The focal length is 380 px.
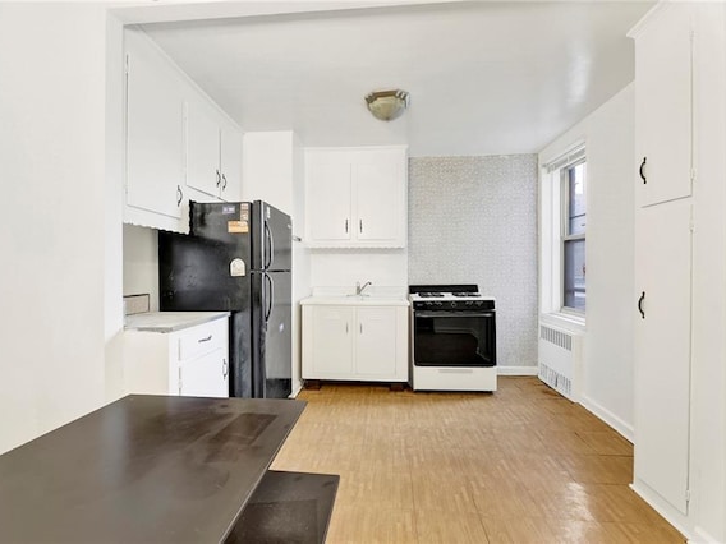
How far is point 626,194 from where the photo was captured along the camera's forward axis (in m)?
2.67

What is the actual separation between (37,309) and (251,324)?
112 cm

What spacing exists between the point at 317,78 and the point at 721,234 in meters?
2.26

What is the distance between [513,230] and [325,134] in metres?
2.26

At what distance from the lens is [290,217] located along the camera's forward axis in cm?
334

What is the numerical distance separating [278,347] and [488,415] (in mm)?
1779

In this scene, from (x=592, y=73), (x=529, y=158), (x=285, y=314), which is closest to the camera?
(x=592, y=73)

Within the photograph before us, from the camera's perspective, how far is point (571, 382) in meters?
3.33

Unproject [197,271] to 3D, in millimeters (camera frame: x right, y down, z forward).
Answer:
(-1112, -4, 2525)

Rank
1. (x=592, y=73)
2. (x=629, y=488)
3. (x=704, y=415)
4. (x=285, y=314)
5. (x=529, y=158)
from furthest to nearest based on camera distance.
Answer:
(x=529, y=158)
(x=285, y=314)
(x=592, y=73)
(x=629, y=488)
(x=704, y=415)

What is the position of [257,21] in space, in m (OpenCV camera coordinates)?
(-0.53, -1.27, 1.91)

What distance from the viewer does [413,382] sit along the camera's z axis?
363cm

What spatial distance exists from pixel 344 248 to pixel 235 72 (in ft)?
6.91

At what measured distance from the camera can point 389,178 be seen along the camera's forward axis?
12.9ft

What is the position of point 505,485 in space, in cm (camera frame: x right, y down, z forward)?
(77, 116, 205)

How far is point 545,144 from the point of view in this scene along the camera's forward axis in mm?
3891

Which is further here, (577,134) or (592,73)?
(577,134)

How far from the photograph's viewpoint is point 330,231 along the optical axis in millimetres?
4017

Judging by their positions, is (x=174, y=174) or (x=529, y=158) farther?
(x=529, y=158)

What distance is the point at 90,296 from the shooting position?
1.67 metres

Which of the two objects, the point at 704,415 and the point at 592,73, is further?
the point at 592,73

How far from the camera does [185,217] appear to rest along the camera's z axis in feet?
8.15

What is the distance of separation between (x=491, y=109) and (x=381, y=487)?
2.76 metres
